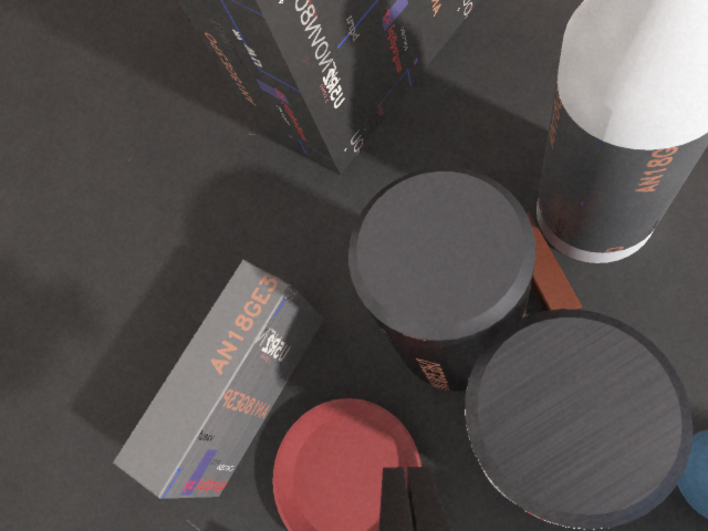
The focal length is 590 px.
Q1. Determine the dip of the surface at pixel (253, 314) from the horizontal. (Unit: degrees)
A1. roughly 0°

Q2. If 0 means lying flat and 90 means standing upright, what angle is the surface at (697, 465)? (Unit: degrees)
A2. roughly 51°

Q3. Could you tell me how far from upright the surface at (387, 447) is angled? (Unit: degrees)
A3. roughly 90°

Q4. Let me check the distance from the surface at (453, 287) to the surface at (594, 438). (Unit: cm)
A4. roughly 6.3 cm

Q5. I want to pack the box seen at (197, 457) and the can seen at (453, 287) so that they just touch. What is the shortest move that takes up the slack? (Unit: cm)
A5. roughly 4.1 cm

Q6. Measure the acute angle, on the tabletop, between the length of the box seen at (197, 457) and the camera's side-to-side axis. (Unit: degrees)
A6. roughly 59°

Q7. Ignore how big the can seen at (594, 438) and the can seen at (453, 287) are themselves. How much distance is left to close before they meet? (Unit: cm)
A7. roughly 0.3 cm

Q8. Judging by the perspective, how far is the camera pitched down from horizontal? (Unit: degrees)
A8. roughly 66°

